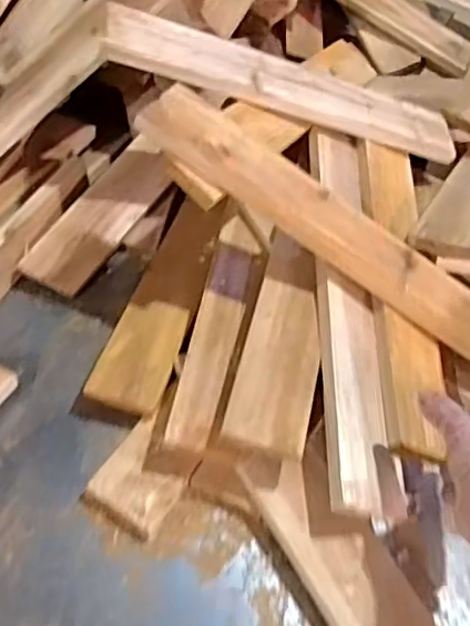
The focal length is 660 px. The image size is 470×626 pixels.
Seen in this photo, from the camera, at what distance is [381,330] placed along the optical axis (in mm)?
735

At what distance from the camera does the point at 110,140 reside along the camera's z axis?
1.038m

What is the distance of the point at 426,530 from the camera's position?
698 millimetres

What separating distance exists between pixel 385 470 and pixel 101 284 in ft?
1.456

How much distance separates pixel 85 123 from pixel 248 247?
1.203ft

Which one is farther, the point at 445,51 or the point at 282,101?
the point at 445,51

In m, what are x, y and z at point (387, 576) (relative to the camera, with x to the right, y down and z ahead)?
(0.141, 0.243, 0.630)

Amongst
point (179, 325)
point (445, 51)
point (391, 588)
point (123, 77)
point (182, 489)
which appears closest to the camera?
point (391, 588)

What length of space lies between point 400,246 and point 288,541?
1.187ft

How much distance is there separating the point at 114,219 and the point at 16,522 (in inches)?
15.91

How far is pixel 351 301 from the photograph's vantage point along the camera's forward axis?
73.6cm

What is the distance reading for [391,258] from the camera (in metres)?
0.747

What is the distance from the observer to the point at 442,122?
965mm

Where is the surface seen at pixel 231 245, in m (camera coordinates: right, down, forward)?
(-0.005, -0.087, 0.841)

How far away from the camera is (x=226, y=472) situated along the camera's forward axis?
70.3cm

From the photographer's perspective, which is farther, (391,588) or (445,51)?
(445,51)

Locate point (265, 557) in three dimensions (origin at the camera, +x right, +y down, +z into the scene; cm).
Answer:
(2.9, 23.6, 65.8)

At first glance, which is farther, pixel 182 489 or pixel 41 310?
pixel 41 310

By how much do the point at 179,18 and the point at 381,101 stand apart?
0.309 m

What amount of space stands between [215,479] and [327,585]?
15.1 cm

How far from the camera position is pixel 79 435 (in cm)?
72.9

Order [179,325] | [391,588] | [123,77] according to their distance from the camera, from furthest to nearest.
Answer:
[123,77] → [179,325] → [391,588]

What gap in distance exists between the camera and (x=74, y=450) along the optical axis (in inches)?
28.25
